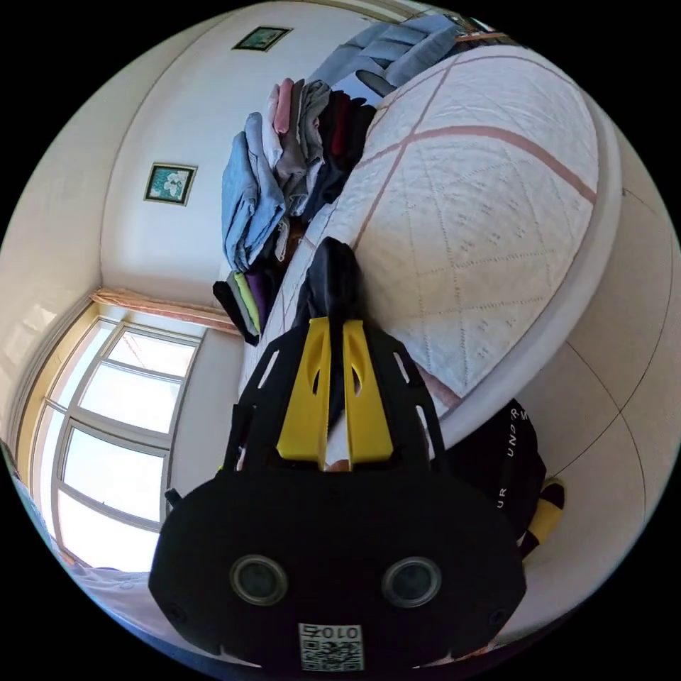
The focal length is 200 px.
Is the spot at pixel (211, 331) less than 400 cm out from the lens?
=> Yes
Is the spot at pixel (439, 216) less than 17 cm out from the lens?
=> Yes
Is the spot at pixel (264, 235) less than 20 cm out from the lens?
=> No
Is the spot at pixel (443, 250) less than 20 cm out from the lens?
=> Yes
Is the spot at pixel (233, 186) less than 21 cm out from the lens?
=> No
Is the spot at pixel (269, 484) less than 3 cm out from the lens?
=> No
